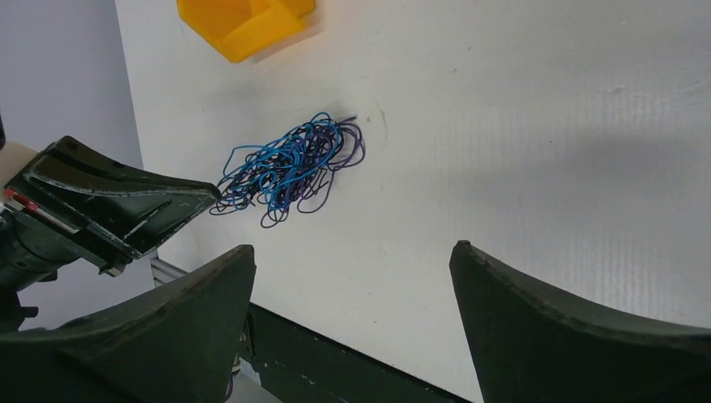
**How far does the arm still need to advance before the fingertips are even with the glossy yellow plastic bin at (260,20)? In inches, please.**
9.9 in

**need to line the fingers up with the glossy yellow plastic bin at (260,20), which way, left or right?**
Left

